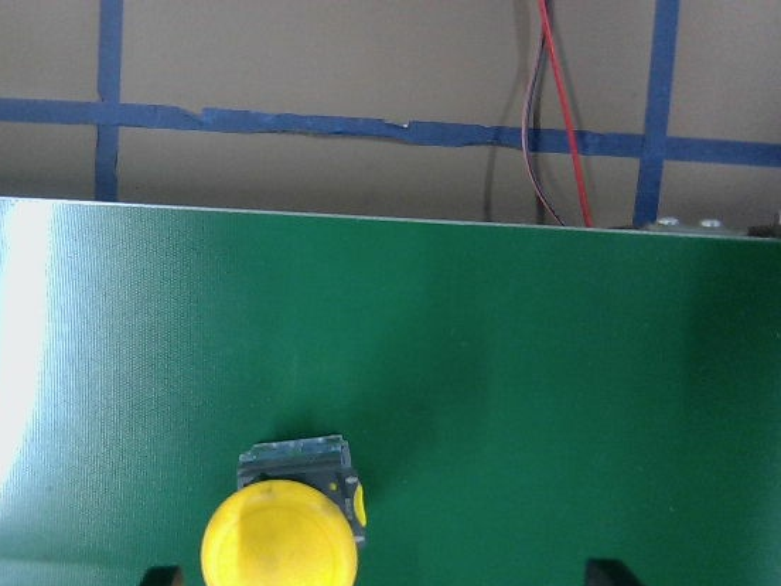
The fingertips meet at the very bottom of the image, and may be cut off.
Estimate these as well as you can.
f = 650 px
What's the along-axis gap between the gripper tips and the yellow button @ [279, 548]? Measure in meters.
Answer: 0.007 meters.
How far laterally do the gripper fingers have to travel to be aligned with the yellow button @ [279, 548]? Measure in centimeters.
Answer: 2.5 centimeters left.
